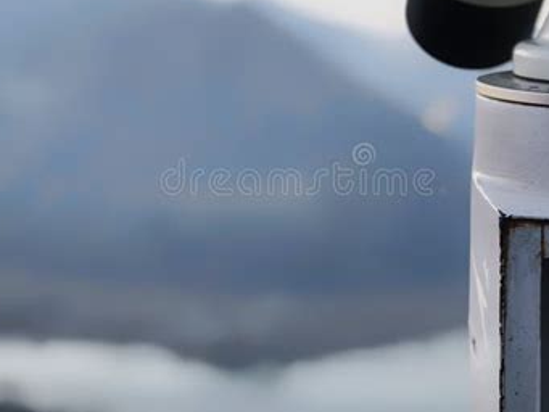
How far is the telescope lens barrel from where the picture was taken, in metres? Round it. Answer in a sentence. The telescope lens barrel is at a depth of 1.3 meters.
